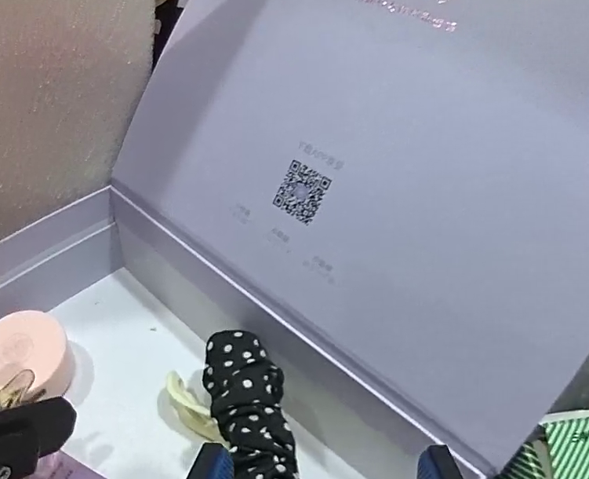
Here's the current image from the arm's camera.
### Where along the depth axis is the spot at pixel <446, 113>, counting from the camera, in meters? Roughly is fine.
Approximately 0.15 meters.

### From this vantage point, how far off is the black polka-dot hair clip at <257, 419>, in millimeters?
Approximately 148 millimeters.

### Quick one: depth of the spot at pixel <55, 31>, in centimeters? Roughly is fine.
Approximately 18 centimeters.

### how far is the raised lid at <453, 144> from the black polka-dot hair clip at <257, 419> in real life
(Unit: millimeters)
Approximately 108 millimeters.

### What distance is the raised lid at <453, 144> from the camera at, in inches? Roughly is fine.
Approximately 6 inches.

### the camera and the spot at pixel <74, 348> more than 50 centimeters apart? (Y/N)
N.

